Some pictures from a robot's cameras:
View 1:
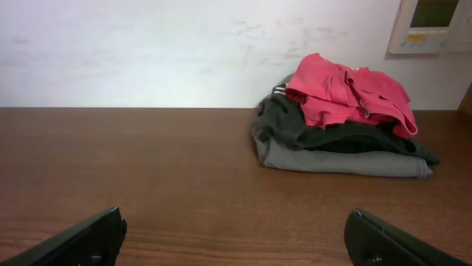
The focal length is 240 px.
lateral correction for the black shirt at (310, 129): Right
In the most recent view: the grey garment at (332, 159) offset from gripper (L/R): Right by 155 mm
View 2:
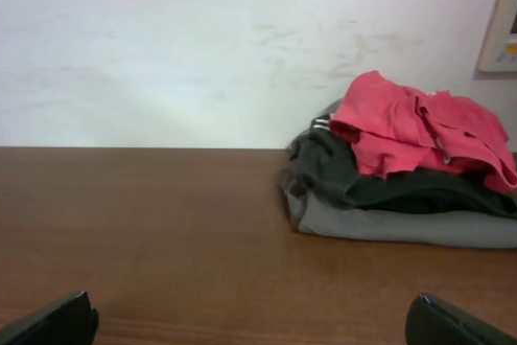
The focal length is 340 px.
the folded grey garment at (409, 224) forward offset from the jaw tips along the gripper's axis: 254 mm
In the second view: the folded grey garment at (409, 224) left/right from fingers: Right by 177 mm
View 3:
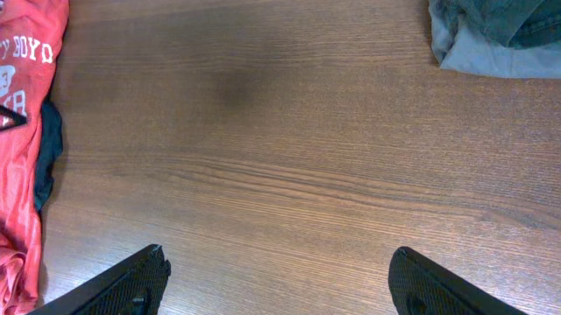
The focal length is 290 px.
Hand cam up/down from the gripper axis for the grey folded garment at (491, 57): Up
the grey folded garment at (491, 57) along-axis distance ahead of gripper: 231 mm
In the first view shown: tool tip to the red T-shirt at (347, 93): 370 mm
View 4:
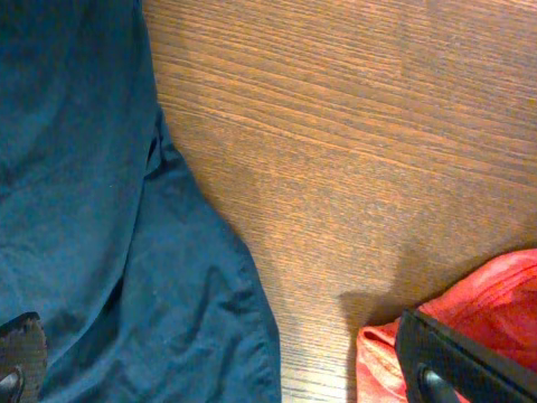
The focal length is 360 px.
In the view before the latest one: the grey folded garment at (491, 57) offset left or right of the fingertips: Right by 215 mm
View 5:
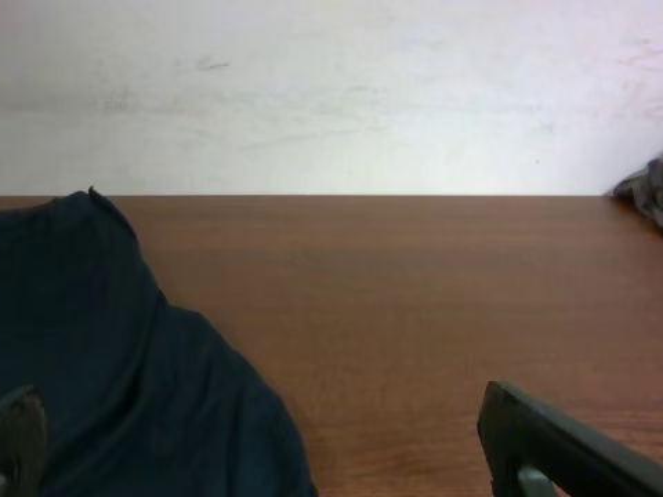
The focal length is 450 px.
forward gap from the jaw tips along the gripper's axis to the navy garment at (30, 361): 175 mm
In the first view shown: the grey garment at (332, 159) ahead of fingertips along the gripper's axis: 258 mm
